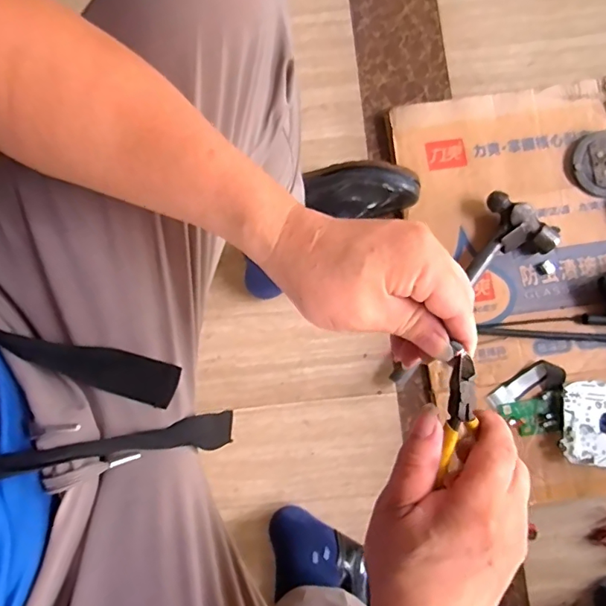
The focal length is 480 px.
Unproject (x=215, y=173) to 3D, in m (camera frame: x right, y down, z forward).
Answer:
(-0.048, -0.071, 0.269)

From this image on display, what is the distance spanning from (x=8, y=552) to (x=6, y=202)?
243mm

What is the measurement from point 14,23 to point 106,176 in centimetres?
8.6

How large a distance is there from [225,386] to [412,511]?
1.754 feet

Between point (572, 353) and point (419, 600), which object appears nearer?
point (419, 600)

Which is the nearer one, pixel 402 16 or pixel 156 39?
pixel 156 39

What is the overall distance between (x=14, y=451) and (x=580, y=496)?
0.69 m

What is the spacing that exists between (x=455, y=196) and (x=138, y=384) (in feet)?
1.92

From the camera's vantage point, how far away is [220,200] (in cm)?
26.9

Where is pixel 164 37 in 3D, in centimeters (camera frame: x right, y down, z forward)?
(-9.4, -18.0, 33.3)

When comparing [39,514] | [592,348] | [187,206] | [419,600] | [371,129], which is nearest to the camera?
[419,600]

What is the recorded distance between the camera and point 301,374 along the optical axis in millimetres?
743

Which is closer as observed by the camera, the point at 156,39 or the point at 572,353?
the point at 156,39

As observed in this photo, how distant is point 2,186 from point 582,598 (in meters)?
0.84

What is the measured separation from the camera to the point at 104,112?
10.70 inches

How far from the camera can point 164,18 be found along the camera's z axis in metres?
0.33

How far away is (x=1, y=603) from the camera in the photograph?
0.31 metres

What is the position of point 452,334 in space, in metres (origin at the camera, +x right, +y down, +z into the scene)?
(0.083, 0.018, 0.263)

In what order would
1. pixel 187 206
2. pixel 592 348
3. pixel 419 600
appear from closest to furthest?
1. pixel 419 600
2. pixel 187 206
3. pixel 592 348

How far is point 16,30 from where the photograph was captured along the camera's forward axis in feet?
0.87

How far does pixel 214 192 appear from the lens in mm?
269

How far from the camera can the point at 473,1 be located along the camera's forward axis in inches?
32.87

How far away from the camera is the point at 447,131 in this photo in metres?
0.77
